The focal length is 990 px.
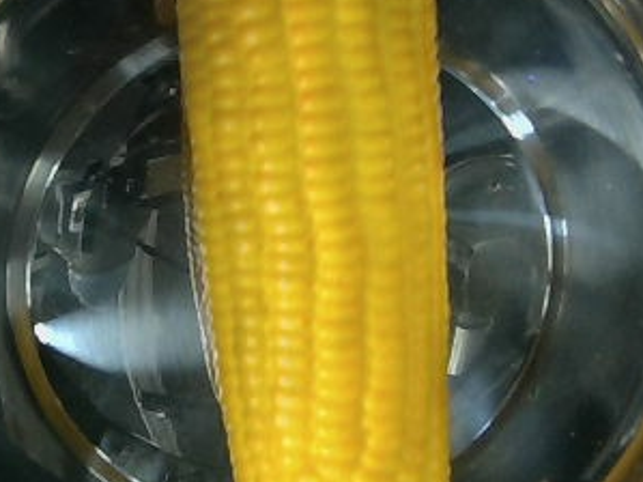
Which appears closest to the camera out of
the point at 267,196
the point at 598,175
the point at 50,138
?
the point at 267,196

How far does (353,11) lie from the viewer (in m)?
0.170

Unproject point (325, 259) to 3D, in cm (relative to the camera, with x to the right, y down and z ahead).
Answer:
(0.1, 0.3, 18.0)

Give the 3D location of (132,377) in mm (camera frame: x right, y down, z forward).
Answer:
(-46, 33, 241)

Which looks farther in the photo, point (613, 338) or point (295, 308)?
point (613, 338)

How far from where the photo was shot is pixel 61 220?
227mm

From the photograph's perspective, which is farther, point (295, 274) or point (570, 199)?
point (570, 199)

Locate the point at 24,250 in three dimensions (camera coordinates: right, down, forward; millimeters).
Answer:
(-68, 3, 225)

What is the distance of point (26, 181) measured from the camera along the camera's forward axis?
218 mm

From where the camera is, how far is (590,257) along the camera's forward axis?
0.816 ft

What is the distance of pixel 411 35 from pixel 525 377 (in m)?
0.112

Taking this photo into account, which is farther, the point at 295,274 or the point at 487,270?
the point at 487,270

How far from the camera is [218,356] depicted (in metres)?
0.199

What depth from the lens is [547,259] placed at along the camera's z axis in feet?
0.827

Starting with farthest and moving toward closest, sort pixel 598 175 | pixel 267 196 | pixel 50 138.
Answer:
1. pixel 598 175
2. pixel 50 138
3. pixel 267 196

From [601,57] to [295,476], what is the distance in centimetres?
11.1

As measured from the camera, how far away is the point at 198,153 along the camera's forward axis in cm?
18.1

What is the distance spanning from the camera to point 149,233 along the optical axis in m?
0.234

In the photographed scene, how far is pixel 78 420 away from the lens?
240 mm

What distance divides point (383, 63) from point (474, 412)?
0.375ft

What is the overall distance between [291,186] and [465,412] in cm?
10.6

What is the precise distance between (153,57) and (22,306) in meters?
0.066
